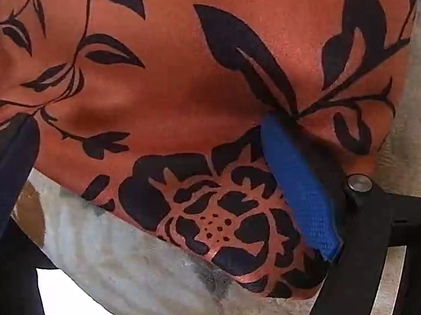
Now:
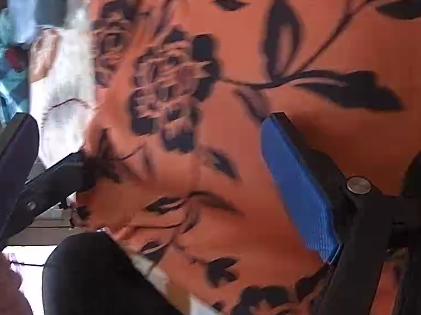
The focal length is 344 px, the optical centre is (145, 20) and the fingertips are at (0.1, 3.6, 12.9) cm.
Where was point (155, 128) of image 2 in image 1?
out of view
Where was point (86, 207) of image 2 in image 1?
out of view
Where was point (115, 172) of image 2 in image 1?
out of view
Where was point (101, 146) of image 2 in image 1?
out of view
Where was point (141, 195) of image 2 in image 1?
[17, 61]
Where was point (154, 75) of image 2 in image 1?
out of view
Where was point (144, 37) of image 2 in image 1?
out of view
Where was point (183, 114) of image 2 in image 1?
out of view
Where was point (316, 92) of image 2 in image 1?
out of view
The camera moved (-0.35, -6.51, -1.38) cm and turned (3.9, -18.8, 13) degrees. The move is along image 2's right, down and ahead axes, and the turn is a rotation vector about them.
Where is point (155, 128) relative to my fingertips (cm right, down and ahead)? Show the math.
In image 1: out of view, so can't triangulate
Depth ≈ 18.1 cm
Right of the camera ≈ 0.5 cm
Down from the camera ≈ 5.9 cm
Offset = (right, down, depth) − fingertips = (0.5, 5.9, 18.1) − (0.1, 3.6, 12.9) = (0.4, 2.3, 5.2) cm
Would the fingertips close on that exact spot? no
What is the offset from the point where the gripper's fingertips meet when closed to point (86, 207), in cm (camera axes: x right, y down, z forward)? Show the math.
In image 1: out of view, so can't triangulate
Depth ≈ 20.0 cm
Right of the camera ≈ -3.9 cm
Down from the camera ≈ 12.3 cm
Offset = (right, down, depth) − fingertips = (-3.9, 12.3, 20.0) − (0.1, 3.6, 12.9) = (-4.0, 8.7, 7.1) cm
Would the fingertips close on that exact spot? no
